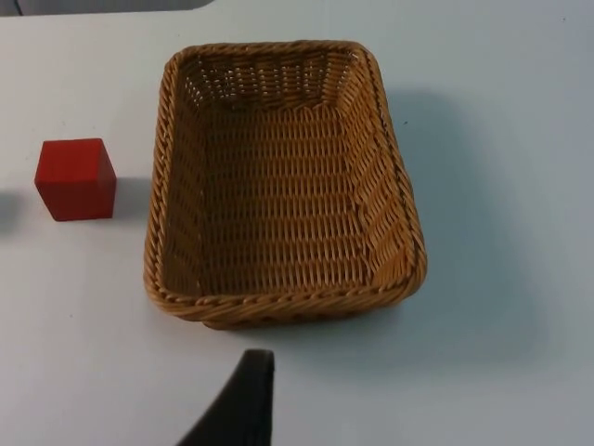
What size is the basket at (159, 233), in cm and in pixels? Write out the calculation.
Actual size ≈ 20.6 cm
Edges: (152, 189), (410, 180)
Size in the image = √((410 − 152)² + (189 − 180)²) = 258 px
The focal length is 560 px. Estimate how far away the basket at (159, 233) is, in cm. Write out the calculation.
Depth = focal length × actual size ÷ size in the image = 560 × 20.6 ÷ 258 = 44.7 cm
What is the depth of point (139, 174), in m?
0.545
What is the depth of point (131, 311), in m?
0.455
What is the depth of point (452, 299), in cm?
46.3
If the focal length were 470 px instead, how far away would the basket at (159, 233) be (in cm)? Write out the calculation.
Depth = focal length × actual size ÷ size in the image = 470 × 20.6 ÷ 258 = 37.5 cm
